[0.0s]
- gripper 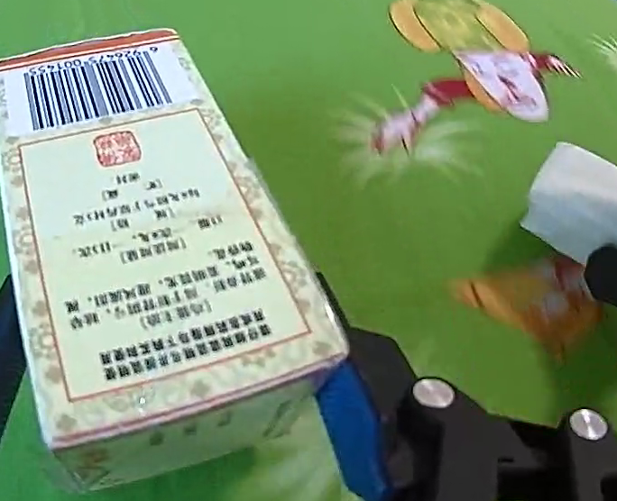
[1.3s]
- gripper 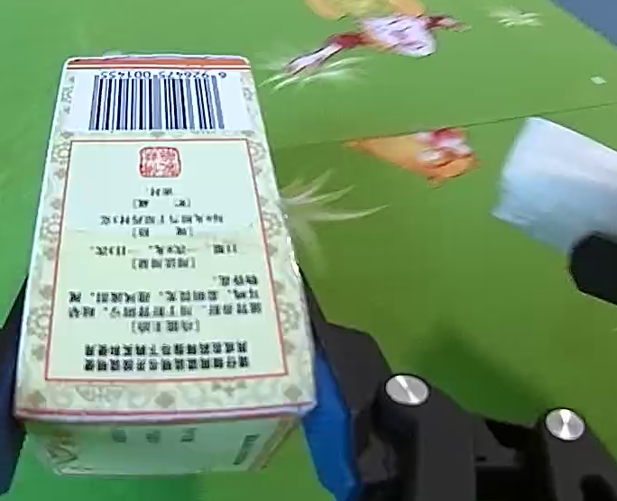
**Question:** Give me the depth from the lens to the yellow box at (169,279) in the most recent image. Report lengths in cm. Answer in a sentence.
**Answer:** The yellow box at (169,279) in the most recent image sits 9.9 centimeters from the camera.

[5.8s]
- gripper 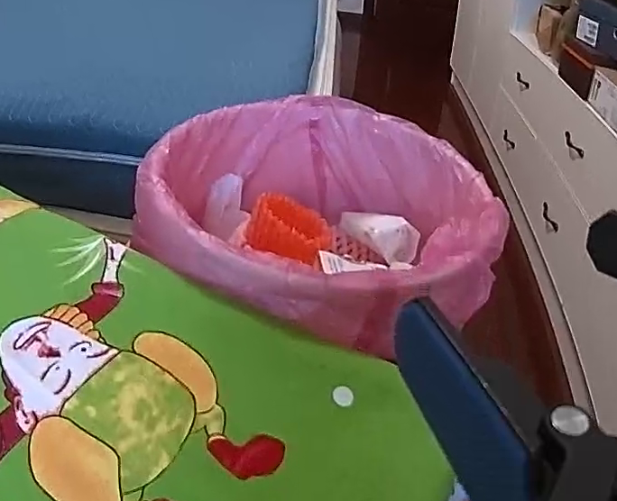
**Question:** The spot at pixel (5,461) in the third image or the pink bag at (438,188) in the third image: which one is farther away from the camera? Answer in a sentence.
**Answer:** Given the spot at pixel (5,461) in the third image and the pink bag at (438,188) in the third image, the farther one from the lens is the pink bag at (438,188) in the third image.

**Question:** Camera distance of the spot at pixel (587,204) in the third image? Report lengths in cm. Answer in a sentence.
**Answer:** The photo places the spot at pixel (587,204) in the third image at a depth of 118.9 centimeters.

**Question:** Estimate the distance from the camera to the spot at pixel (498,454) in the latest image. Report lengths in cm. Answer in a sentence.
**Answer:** The estimated depth of the spot at pixel (498,454) in the latest image from the camera is 7.9 centimeters.

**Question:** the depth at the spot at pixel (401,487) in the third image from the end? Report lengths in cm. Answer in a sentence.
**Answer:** The camera is separated from the spot at pixel (401,487) in the third image from the end by 7.6 centimeters.

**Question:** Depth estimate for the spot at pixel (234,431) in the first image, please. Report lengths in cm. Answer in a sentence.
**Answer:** The distance from the camera to the spot at pixel (234,431) in the first image comes out to 9.9 centimeters.

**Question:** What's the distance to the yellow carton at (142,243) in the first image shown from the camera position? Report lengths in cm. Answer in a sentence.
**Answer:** The camera is separated from the yellow carton at (142,243) in the first image shown by 9.4 centimeters.

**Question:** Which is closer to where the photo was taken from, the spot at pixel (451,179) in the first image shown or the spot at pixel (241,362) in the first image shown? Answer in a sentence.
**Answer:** Between the spot at pixel (241,362) in the first image shown and the spot at pixel (451,179) in the first image shown, the nearer to the camera turns out to be the spot at pixel (241,362) in the first image shown.

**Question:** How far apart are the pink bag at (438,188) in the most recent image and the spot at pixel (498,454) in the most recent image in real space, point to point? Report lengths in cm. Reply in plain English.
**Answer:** Straight-line distance, the pink bag at (438,188) in the most recent image to the spot at pixel (498,454) in the most recent image: 34.9 centimeters.

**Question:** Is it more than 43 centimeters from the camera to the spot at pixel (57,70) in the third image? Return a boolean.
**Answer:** True

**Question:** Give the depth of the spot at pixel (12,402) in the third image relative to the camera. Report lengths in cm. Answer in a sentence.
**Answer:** Along the camera's viewing axis, the spot at pixel (12,402) in the third image is 20.6 centimeters out.

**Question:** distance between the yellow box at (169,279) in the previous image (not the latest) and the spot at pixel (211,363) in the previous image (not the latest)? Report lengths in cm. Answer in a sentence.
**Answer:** From the yellow box at (169,279) in the previous image (not the latest) to the spot at pixel (211,363) in the previous image (not the latest) it is 1.8 centimeters.

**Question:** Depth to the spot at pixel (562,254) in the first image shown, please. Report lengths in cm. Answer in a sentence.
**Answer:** Relative to the camera, the spot at pixel (562,254) in the first image shown sits at a depth of 20.0 centimeters.

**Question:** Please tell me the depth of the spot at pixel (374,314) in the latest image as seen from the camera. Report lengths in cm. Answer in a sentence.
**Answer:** From the lens, the spot at pixel (374,314) in the latest image is about 27.8 centimeters away.

